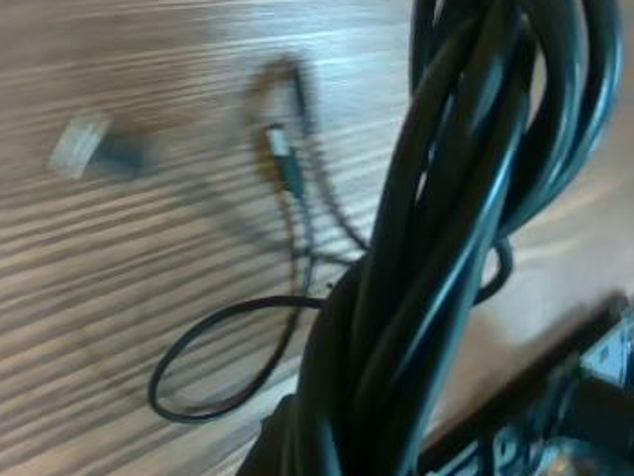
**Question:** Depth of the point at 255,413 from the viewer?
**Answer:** 291 mm.

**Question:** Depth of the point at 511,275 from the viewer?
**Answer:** 413 mm.

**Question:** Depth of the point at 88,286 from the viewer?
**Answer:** 226 mm.

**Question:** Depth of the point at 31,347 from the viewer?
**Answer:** 218 mm.

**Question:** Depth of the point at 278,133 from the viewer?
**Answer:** 267 mm.

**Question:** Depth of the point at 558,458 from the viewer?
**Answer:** 435 mm.

